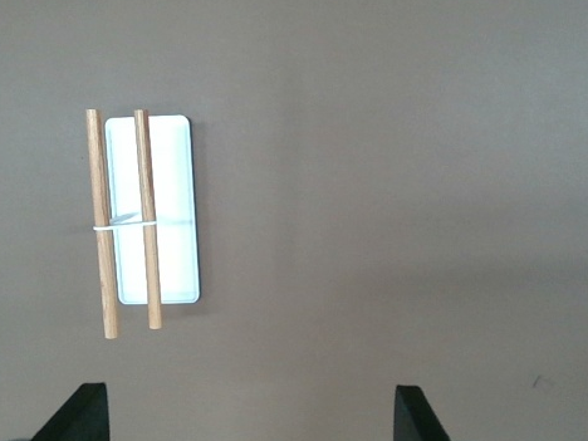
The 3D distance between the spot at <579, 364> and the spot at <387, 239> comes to 30.9 centimeters.
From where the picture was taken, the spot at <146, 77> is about 60.7 centimeters away.
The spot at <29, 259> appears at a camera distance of 63.3 centimeters.
